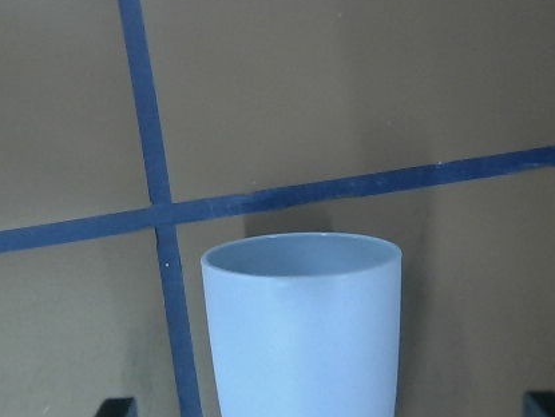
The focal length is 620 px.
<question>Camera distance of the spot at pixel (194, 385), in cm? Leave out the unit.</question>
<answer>29.0</answer>
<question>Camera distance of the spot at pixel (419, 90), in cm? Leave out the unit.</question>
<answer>28.1</answer>
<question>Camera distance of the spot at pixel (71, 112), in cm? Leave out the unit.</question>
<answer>28.1</answer>
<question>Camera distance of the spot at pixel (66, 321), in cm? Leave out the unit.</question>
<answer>28.8</answer>
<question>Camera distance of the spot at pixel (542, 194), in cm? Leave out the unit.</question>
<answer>28.4</answer>
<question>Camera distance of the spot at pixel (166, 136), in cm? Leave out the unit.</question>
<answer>28.2</answer>
